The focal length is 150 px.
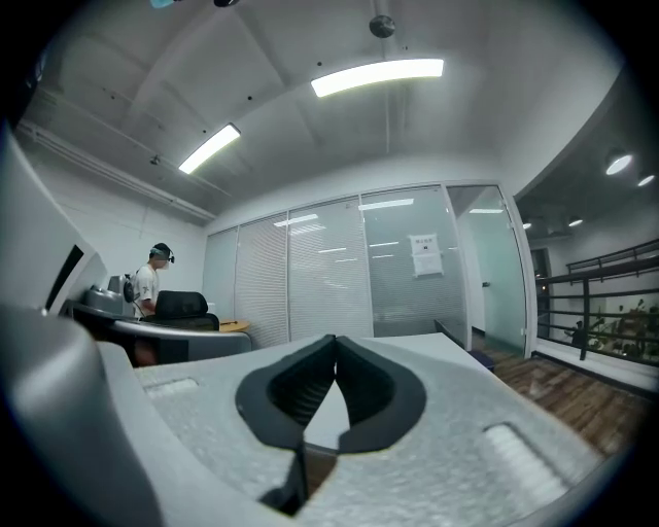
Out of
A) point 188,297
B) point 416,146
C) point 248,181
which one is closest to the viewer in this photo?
point 188,297

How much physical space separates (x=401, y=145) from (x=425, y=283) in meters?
2.052

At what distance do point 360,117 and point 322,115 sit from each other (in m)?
0.578

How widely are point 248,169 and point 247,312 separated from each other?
106.91 inches

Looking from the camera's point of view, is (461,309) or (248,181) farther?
(248,181)

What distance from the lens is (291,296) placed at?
6.674 ft

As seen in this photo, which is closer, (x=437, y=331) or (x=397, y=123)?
(x=437, y=331)

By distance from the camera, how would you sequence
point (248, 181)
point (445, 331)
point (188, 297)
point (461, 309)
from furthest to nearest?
point (248, 181) > point (461, 309) > point (445, 331) > point (188, 297)

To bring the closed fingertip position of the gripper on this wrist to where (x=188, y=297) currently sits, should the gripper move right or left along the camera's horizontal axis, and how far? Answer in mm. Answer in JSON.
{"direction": "left", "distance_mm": 937}

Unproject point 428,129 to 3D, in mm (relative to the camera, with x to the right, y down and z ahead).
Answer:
(1551, -2099, 1842)

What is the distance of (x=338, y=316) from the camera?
5.948ft

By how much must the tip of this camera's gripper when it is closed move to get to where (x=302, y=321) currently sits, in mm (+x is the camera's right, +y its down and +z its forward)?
(-391, 765, 1824)

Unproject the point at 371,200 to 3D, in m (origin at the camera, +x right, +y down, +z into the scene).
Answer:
(0.508, -0.778, 1.961)

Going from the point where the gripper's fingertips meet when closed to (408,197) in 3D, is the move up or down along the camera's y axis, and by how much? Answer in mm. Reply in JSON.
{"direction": "up", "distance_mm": 852}

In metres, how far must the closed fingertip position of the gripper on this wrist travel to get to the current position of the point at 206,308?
1.199

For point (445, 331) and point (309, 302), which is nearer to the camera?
point (445, 331)

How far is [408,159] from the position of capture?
6.277 feet

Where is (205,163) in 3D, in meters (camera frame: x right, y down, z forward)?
(-2.547, -1.920, 2.309)

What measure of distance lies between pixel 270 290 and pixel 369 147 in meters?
2.664

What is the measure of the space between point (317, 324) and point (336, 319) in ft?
0.833

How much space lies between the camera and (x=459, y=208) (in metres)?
1.670

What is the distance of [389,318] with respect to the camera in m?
1.644

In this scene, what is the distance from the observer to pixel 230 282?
244.9cm

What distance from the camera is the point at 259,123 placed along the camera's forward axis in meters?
1.866

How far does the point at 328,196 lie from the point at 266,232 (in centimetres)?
113.7

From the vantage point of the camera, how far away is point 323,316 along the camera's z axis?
1.861 metres

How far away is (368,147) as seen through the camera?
2.124 meters
